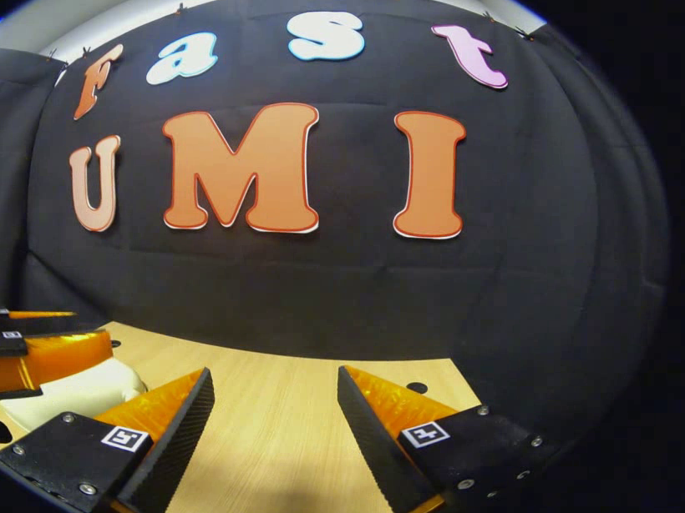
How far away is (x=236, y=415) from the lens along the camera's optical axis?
40.5 cm

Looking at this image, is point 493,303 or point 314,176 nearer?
point 314,176

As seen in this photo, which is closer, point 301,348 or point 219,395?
point 219,395

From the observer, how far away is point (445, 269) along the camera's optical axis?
56.6 centimetres

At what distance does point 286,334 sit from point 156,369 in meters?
0.344

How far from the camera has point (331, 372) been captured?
0.596m

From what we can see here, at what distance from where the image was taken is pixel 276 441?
1.173 ft

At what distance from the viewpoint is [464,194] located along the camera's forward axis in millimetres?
521

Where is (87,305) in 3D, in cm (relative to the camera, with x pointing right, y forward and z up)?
(-83.5, 58.0, -20.3)

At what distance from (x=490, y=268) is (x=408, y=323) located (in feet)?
0.809

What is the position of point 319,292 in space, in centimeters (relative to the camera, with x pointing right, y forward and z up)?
(-4.8, 57.6, -8.8)

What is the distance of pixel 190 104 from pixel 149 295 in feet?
1.884

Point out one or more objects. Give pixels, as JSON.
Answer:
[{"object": "cream suitcase", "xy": [98, 389]}]

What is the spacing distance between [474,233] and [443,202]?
11.0cm

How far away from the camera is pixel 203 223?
1.695 ft

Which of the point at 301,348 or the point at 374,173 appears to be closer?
the point at 374,173

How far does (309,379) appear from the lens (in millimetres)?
561

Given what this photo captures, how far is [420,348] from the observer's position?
633 mm
